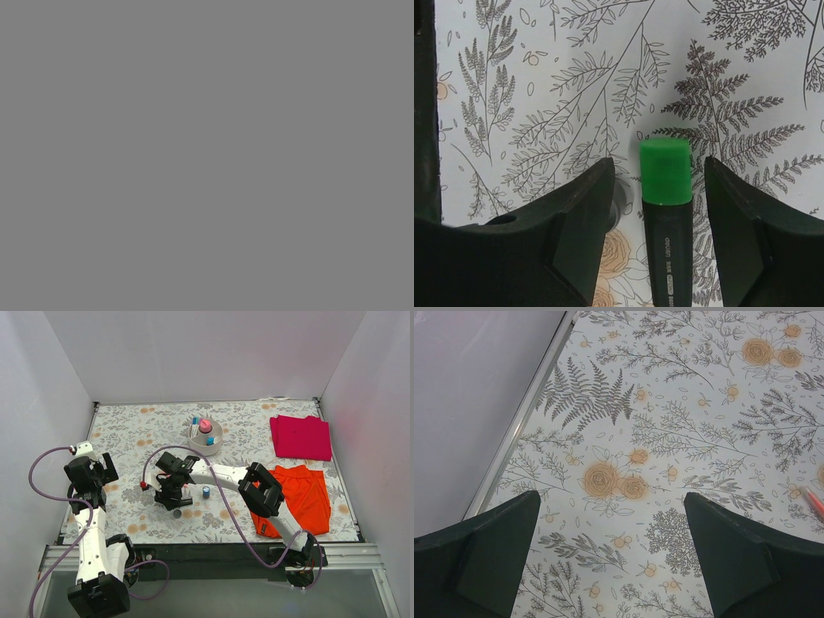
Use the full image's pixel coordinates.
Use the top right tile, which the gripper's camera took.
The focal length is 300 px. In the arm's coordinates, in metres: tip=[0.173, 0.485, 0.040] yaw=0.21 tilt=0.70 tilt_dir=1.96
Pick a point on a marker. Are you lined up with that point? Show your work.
Marker: pixel (667, 246)
Where the gripper would land if lowered straight down: (659, 162)
Offset right in the image ~ 0.003 m
Offset up in the image ~ -0.049 m
Image right, in the arm's axes = (cos(yaw), sin(yaw)) = (cos(0.21), sin(0.21)) = (0.978, 0.208)
Image up, in the arm's axes = (-sin(yaw), cos(yaw)) = (-0.208, 0.978)
Move = offset right * image right + offset up * image up = 0.003 * (0.978, 0.208) + (-0.049) * (-0.208, 0.978) = (0.013, -0.047) m
Target = tip + move = (0.173, 0.485) + (0.013, -0.047) = (0.186, 0.438) m
Length of the move = sqrt(0.013**2 + (-0.047)**2) = 0.049 m
Lined up (within 0.02 m)? 0.049 >= 0.02, so no
